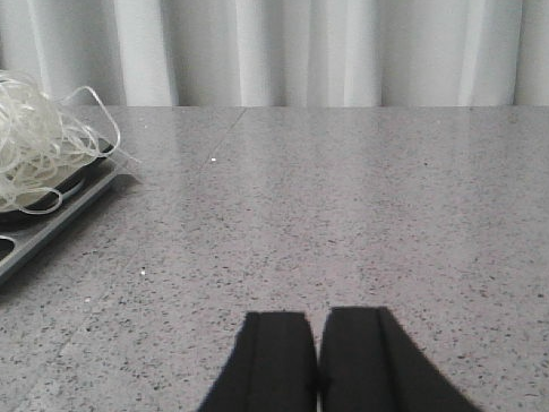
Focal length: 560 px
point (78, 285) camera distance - 33 cm.
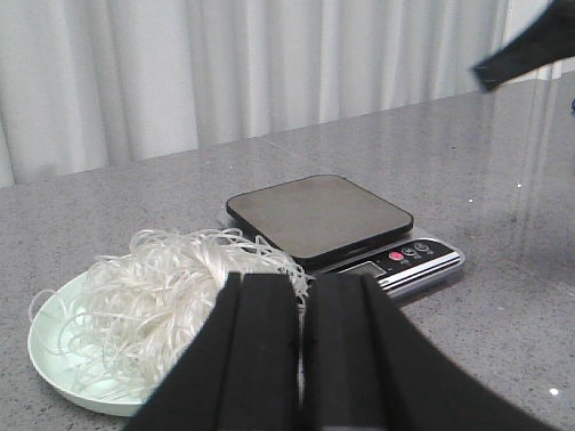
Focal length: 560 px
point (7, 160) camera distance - 69 cm.
